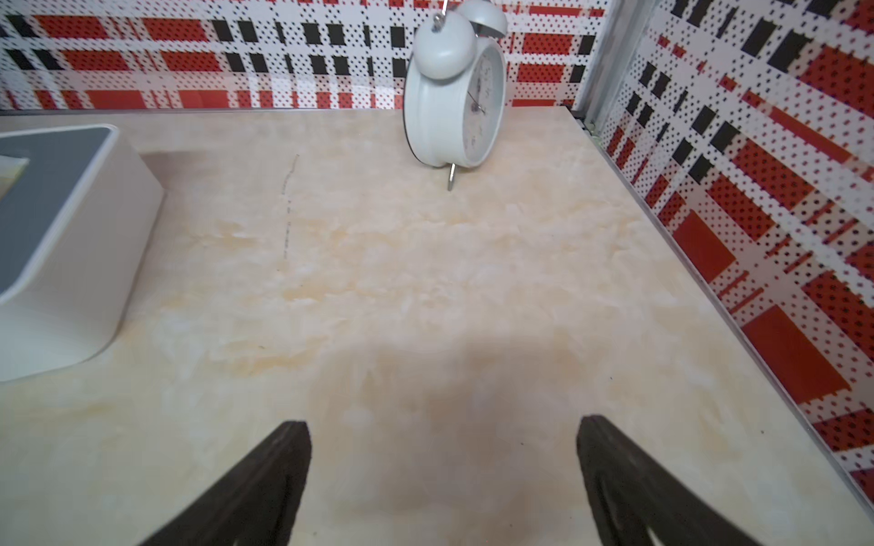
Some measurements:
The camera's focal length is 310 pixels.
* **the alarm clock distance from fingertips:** 23.6 cm.
